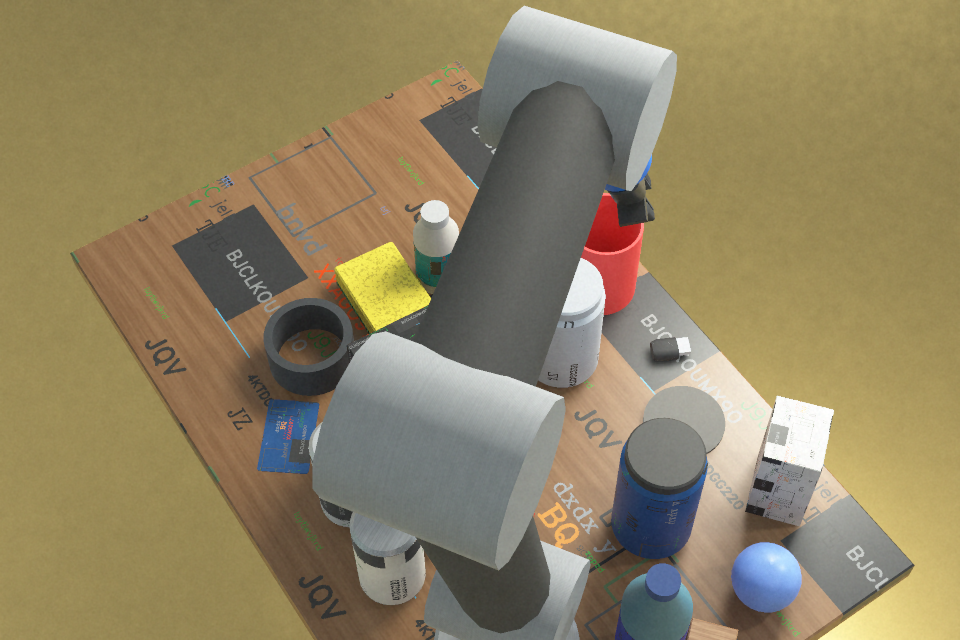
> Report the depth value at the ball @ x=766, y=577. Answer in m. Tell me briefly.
1.38 metres, roughly.
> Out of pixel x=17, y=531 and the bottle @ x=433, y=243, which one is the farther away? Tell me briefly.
Pixel x=17, y=531, I'd say.
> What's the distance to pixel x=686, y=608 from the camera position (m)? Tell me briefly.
Roughly 1.28 metres from the viewpoint.
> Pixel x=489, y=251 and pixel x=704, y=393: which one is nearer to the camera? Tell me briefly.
It's pixel x=489, y=251.
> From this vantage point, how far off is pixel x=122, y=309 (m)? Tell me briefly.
About 1.63 metres from the camera.
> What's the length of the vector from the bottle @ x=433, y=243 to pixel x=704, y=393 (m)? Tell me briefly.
It's about 0.33 metres.
